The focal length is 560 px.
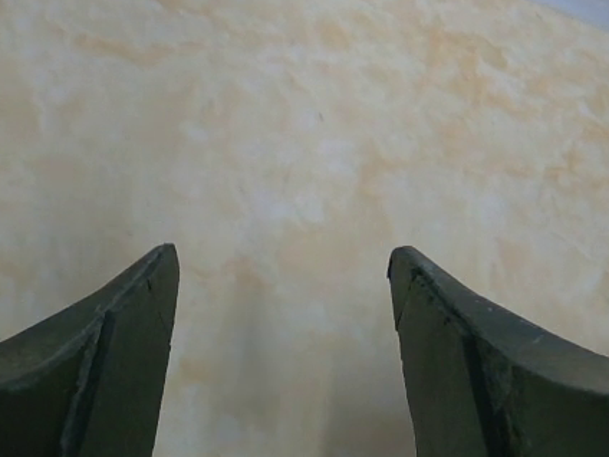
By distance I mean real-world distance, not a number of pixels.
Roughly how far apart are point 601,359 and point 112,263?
0.245 meters

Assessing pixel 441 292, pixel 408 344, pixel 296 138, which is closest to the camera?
pixel 441 292

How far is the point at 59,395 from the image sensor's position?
0.074 meters

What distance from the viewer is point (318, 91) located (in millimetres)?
366

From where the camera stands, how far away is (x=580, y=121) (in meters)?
0.444

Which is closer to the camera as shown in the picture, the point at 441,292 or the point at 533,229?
the point at 441,292

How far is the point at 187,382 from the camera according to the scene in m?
0.275

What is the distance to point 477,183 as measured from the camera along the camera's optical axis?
1.259 ft

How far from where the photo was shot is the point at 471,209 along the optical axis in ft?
1.228

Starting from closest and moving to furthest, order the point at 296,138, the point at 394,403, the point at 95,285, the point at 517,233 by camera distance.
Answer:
the point at 95,285
the point at 394,403
the point at 296,138
the point at 517,233

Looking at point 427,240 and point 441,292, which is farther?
point 427,240

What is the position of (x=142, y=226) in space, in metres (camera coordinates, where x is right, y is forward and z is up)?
(-0.085, 0.295, 0.001)

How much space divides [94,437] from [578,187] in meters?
0.408

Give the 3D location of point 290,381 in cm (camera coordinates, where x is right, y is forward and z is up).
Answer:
(-0.7, 29.3, -7.8)

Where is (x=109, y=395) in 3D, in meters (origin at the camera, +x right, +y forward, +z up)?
(-0.033, 0.095, -0.028)

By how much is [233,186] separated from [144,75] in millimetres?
86

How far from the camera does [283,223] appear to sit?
323mm

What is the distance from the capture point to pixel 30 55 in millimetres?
305

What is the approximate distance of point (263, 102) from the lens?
0.348m

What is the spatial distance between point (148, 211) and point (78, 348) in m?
0.221

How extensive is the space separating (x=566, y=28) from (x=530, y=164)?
0.164 meters

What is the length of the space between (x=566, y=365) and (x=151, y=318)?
0.269 feet

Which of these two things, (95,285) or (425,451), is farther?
(95,285)
